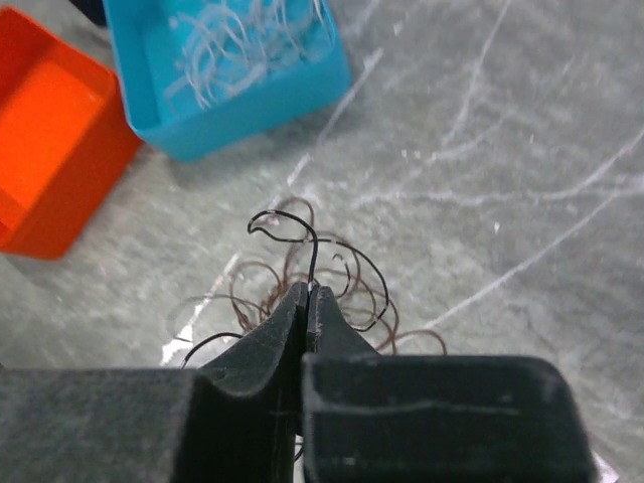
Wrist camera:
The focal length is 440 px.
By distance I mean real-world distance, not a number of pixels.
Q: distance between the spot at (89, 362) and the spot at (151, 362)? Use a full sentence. Measured point to point, the spot at (89, 362) and the spot at (151, 362) are 6.2 cm apart.
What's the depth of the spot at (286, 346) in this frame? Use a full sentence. From the lens, the spot at (286, 346) is about 8.9 cm away.
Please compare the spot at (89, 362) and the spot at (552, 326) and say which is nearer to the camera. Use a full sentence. When the spot at (89, 362) and the spot at (552, 326) are compared by distance to the camera, the closer is the spot at (552, 326).
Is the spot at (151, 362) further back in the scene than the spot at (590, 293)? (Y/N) Y
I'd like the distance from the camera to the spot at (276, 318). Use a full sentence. In this image, the depth of the spot at (276, 318) is roughly 10.8 cm.
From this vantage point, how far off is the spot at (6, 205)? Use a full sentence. The spot at (6, 205) has a depth from the camera of 44.2 cm.
